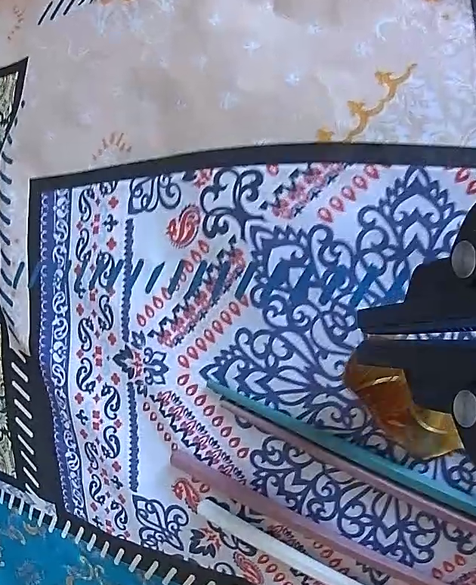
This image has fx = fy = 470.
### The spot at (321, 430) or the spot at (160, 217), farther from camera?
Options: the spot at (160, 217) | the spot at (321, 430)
the spot at (160, 217)

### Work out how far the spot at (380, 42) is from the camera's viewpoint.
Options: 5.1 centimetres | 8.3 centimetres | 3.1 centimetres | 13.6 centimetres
13.6 centimetres

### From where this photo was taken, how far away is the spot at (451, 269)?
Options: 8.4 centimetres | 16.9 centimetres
8.4 centimetres

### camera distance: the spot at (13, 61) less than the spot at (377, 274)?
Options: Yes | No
No

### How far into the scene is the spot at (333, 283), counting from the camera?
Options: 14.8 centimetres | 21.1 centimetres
14.8 centimetres

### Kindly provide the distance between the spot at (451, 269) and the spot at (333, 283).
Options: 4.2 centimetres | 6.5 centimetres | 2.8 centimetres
6.5 centimetres

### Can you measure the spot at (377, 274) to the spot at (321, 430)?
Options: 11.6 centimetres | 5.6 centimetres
5.6 centimetres

